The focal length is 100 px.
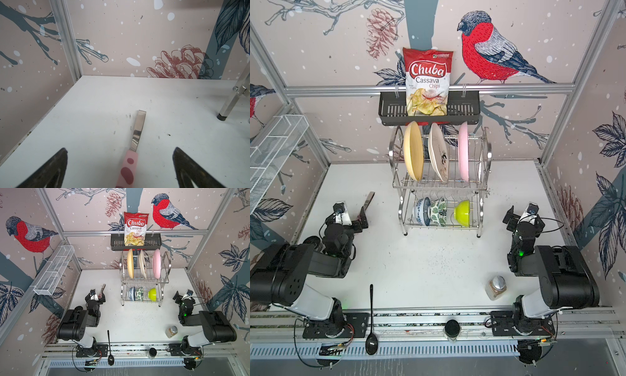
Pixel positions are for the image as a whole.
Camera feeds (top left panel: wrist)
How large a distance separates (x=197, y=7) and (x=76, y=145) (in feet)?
1.72

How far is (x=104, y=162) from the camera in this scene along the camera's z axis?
0.20 m

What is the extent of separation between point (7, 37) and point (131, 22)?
1.201ft

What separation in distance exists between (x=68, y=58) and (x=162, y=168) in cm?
48.6

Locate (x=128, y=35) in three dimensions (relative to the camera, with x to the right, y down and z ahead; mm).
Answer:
(11, -218, 420)

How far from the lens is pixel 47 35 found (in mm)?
342

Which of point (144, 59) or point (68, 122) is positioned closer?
point (68, 122)

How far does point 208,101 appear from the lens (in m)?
0.33

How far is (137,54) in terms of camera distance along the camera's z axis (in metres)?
0.45

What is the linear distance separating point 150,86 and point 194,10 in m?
0.28

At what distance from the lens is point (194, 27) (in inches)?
15.32

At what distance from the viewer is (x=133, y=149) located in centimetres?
20.0

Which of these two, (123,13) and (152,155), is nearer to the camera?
(152,155)

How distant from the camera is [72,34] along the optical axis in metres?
0.42

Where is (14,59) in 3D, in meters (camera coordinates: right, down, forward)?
(-0.284, -0.082, 0.252)

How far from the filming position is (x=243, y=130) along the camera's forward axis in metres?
0.25

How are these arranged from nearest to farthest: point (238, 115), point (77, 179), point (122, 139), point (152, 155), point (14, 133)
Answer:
point (77, 179) < point (152, 155) < point (122, 139) < point (14, 133) < point (238, 115)
